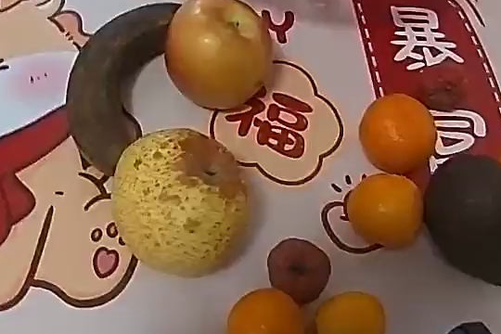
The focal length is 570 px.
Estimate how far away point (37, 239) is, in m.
0.300
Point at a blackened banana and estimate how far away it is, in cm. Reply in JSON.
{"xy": [109, 86], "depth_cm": 32.2}
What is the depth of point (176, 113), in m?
0.344
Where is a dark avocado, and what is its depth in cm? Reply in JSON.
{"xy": [484, 221], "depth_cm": 25.5}
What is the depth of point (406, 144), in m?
0.298
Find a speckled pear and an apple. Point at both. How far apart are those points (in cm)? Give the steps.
Speckled pear: at (180, 202), depth ≈ 24.8 cm
Apple: at (220, 49), depth ≈ 30.2 cm
Difference in the image plane ≈ 8.1 cm
Depth difference = 30.2 − 24.8 = 5.4 cm
Straight-line distance = √(difference in the image plane² + depth difference²) = √(8.1² + 5.4²) = 9.7 cm
